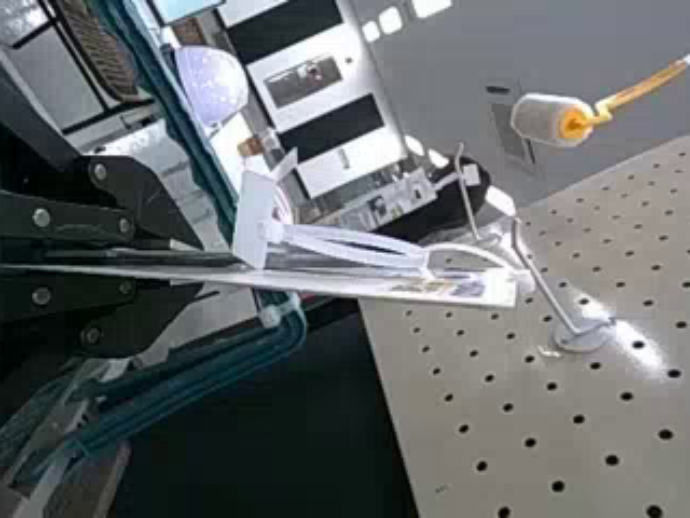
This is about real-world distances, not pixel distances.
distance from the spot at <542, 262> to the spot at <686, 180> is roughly 16 centimetres
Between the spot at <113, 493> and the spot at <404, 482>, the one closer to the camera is the spot at <404, 482>.
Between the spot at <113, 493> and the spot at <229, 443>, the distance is 11 centimetres.
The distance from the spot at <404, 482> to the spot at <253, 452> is 15 centimetres.
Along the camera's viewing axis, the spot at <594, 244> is 37 centimetres out.
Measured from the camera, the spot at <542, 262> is 38 centimetres away.
